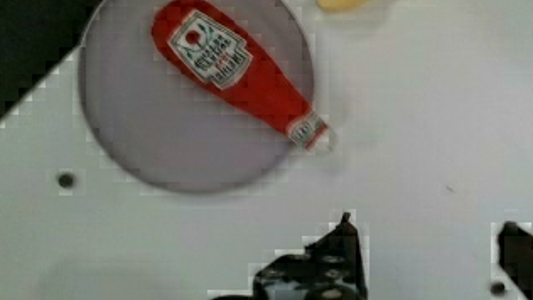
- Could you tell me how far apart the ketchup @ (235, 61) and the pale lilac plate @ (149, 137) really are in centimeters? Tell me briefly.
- 12 cm or so.
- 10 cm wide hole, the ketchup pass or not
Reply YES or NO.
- YES
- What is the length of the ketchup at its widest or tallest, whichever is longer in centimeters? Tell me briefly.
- close to 20 cm
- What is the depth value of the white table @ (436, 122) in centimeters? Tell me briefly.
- Around 56 cm.
